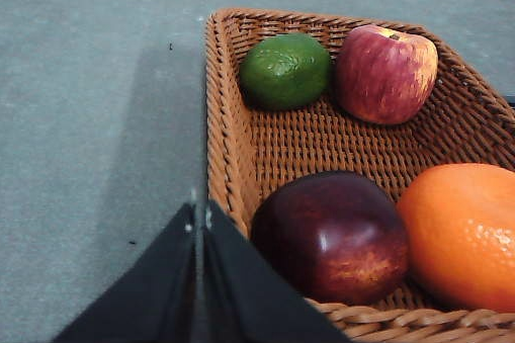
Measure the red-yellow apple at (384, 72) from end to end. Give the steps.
Actual span ≈ 6.9 cm
Opposite edges: (374, 121), (394, 30)
Span in pixels = sqrt((394 - 374)^2 + (121 - 30)^2) = 93 px
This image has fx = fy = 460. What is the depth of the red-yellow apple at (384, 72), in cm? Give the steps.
Depth = focal length * actual span / span in pixels = 460 * 6.9 / 93 = 34.1 cm
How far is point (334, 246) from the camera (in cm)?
18.8
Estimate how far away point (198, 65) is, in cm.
44.5
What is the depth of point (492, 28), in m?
0.609
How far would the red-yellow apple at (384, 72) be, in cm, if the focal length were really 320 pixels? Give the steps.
Depth = focal length * actual span / span in pixels = 320 * 6.9 / 93 = 23.7 cm
